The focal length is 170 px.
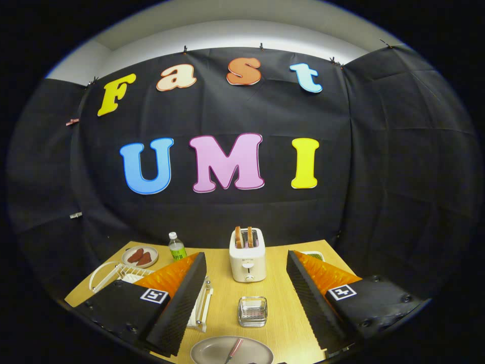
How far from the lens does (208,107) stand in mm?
752

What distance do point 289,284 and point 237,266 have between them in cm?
21.7

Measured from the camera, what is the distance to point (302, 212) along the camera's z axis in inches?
34.31

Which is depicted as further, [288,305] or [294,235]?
[294,235]

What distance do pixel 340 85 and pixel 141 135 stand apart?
1.23 meters

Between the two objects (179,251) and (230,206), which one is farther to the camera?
(230,206)

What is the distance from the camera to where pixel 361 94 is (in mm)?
658

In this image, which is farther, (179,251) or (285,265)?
(285,265)

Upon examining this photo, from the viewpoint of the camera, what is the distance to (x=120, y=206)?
2.569 feet

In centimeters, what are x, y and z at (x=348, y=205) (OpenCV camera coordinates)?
(66.8, 16.3, 87.9)

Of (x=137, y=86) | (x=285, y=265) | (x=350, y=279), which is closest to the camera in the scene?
(x=350, y=279)

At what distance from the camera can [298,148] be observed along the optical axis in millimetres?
813

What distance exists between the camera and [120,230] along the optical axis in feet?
2.66

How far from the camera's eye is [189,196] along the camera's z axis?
2.623 feet

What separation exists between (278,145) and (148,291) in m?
0.83

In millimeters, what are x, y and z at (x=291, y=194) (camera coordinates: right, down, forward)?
(258, 74, 849)

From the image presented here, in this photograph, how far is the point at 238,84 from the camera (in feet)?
2.44

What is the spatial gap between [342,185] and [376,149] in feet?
1.09

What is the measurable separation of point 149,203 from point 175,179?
0.23 metres

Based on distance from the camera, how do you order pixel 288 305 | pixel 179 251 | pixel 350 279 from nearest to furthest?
pixel 350 279
pixel 288 305
pixel 179 251

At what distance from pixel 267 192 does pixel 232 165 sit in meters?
0.23

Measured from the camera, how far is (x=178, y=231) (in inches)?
32.40

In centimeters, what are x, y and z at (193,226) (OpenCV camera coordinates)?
(-26.0, 26.6, 82.3)
